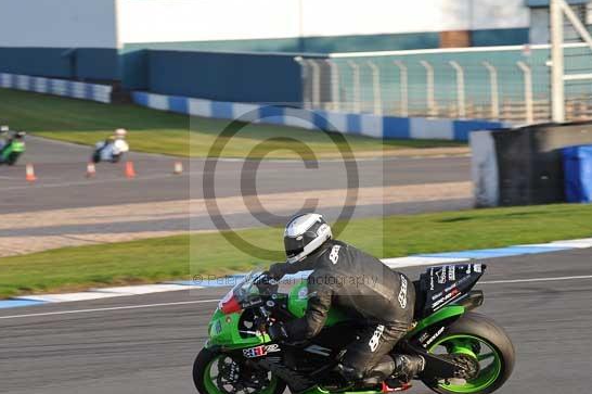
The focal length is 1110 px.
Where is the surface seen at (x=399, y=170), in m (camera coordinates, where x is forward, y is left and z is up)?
(30.62, -2.86, 0.72)

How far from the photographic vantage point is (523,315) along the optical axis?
11.7 metres

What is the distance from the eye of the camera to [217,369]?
8860mm

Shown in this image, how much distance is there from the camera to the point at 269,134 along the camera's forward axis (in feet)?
137

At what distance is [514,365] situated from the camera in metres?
9.28

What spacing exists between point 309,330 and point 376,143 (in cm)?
2992

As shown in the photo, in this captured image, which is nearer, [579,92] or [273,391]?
[273,391]

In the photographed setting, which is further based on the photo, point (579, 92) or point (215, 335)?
point (579, 92)

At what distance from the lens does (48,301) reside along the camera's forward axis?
14493mm

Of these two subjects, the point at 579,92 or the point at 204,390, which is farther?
the point at 579,92

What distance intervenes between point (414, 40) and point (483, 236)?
139ft

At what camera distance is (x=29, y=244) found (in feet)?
66.2

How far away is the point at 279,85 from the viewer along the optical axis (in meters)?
45.6

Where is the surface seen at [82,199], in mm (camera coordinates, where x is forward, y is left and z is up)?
(27251, 5257, -53)

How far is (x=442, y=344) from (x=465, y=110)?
31.1 meters

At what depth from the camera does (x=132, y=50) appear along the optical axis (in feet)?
180

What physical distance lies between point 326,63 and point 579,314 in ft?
106

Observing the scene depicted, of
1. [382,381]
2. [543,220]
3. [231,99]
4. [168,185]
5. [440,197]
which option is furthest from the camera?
[231,99]

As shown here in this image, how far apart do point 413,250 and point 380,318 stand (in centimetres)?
859

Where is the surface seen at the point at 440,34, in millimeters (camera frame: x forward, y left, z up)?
(59678, -7796, 8761)

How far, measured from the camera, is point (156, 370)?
10.1m

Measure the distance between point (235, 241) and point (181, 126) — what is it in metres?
26.6

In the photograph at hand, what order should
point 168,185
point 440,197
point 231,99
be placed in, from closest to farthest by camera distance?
point 440,197 → point 168,185 → point 231,99
